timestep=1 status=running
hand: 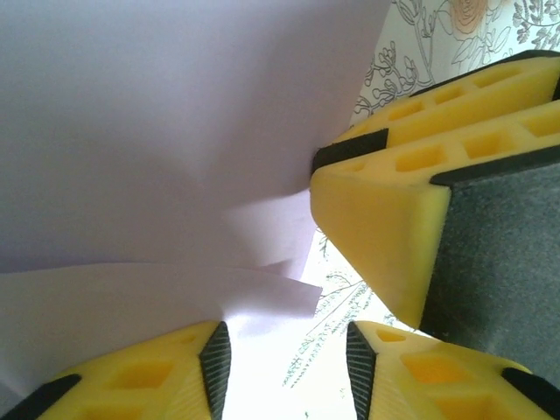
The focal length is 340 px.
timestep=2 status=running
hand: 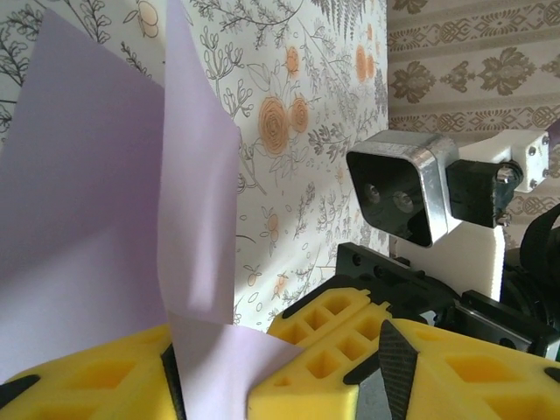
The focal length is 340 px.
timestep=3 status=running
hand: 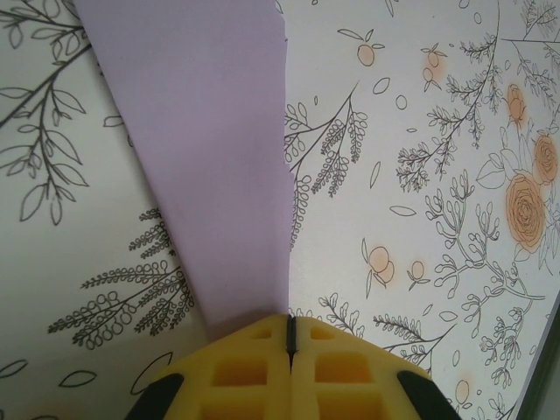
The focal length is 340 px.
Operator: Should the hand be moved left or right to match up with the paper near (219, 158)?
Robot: left
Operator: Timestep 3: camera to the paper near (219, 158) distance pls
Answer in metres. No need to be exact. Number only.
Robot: 0.09
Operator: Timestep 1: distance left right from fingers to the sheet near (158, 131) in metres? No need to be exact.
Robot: left by 0.03
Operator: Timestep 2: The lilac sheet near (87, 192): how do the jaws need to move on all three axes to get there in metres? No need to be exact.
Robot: left by 0.07, up by 0.02, forward by 0.04
